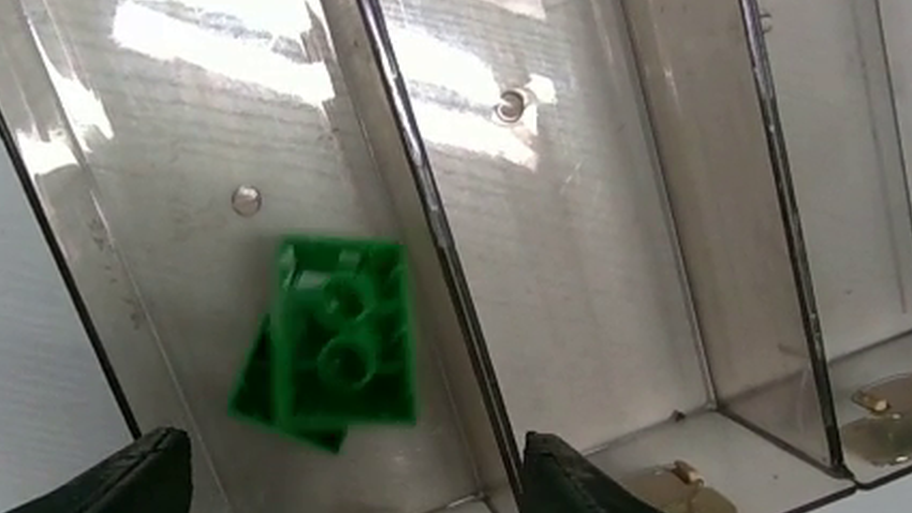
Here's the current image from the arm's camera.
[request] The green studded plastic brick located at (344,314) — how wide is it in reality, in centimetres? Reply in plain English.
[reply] About 3.3 centimetres across.
